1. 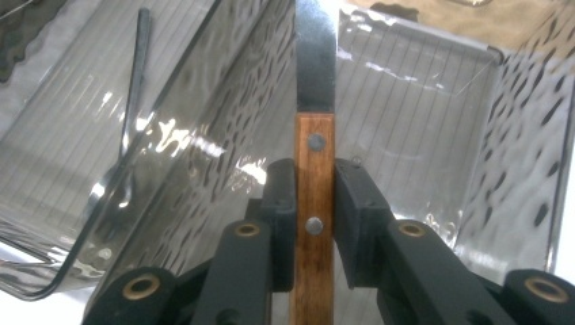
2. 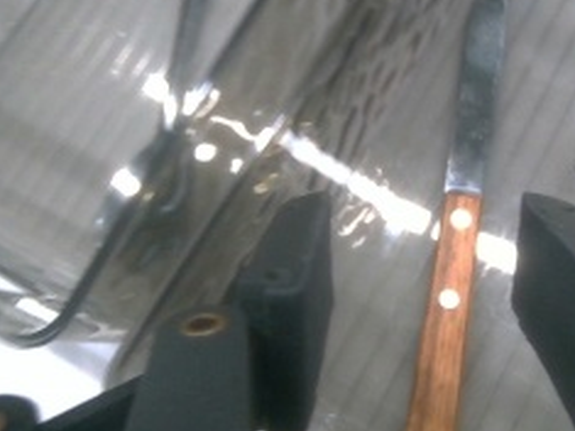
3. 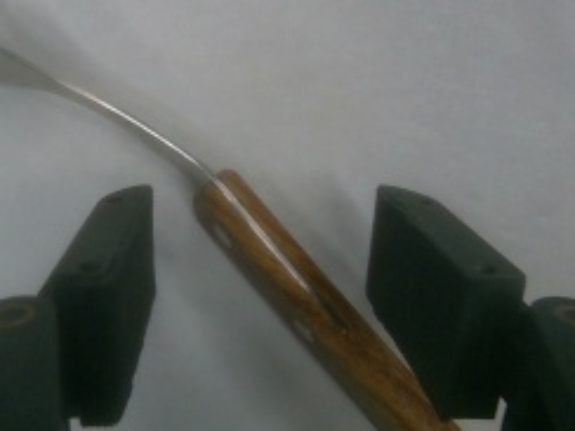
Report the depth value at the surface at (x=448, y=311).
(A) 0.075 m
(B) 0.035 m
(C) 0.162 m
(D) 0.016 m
A
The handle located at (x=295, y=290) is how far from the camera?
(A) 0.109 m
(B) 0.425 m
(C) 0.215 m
A
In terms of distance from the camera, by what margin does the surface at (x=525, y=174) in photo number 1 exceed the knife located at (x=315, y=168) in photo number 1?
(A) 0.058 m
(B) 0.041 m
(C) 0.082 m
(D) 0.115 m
A
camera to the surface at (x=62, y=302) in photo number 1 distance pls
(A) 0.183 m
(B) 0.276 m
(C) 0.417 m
A
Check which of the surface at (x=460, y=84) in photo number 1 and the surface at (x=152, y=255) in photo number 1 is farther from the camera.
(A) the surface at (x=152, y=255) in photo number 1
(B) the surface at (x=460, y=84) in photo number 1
B
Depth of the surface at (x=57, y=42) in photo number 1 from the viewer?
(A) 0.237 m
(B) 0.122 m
A
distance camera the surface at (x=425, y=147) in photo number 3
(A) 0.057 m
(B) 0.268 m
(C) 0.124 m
C
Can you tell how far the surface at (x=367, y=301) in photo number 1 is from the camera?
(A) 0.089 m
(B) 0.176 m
B
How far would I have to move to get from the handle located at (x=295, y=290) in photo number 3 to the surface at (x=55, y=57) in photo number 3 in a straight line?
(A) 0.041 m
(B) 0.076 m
B
